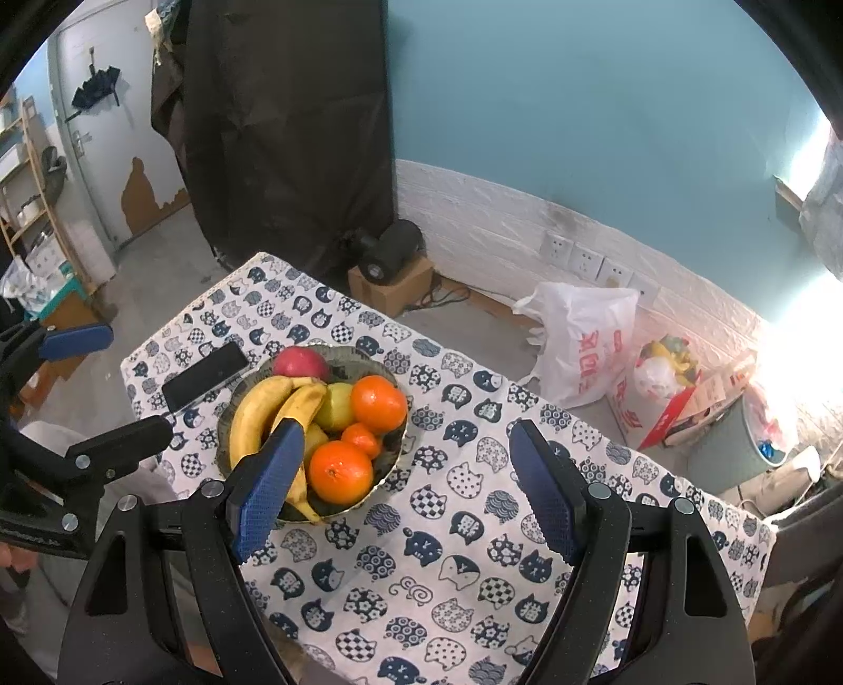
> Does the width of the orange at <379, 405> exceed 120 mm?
no
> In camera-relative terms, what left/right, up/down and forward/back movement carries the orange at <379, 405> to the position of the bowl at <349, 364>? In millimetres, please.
55 left, 32 up, 136 forward
